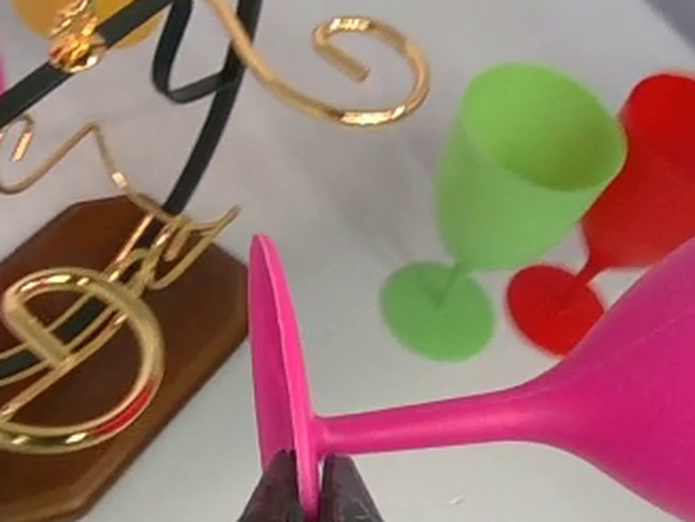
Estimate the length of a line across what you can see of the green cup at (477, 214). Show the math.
Actual size ≈ 18.3 cm
Edge pixels: (390, 329), (578, 82)
Size in pixels = √((578 - 390)² + (329 - 82)²) = 310 px
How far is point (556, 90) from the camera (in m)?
0.419
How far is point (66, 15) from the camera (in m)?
0.287
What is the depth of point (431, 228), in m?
0.571
